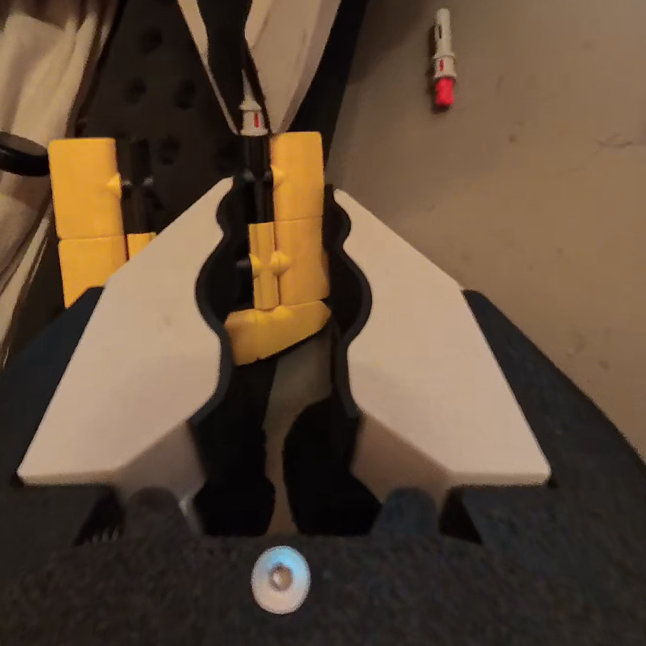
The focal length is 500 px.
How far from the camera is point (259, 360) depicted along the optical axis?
15.3cm

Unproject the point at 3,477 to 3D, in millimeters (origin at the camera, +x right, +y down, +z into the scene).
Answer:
(-41, 19, 64)

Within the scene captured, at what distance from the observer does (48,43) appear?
241mm

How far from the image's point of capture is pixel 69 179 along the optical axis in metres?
0.112

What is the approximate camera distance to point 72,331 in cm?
8.3

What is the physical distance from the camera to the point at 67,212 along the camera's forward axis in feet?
0.372

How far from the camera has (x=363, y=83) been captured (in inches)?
6.17

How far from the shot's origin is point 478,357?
83 millimetres

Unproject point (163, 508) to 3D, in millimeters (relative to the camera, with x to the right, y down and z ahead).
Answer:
(-19, 21, 62)

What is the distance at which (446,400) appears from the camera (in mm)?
77

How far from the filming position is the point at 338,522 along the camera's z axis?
0.144 meters
